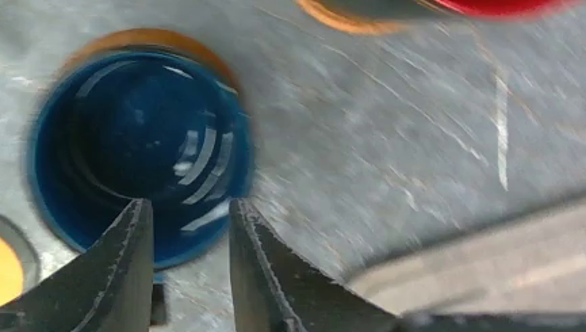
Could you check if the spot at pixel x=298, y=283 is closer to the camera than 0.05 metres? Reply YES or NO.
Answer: NO
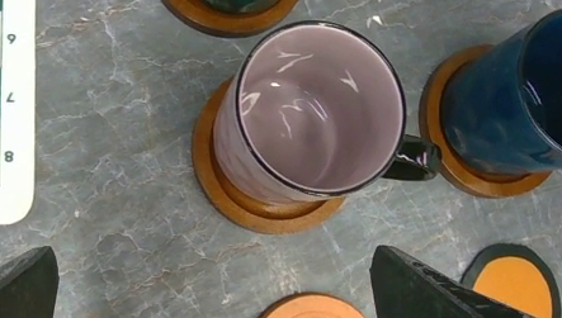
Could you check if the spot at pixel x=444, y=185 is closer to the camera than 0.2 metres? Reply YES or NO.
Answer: NO
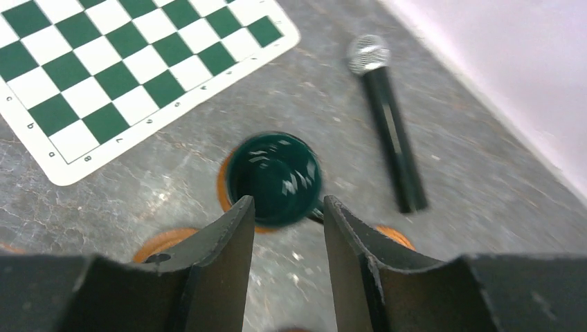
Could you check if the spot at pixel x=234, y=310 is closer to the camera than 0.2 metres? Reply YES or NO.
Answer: YES
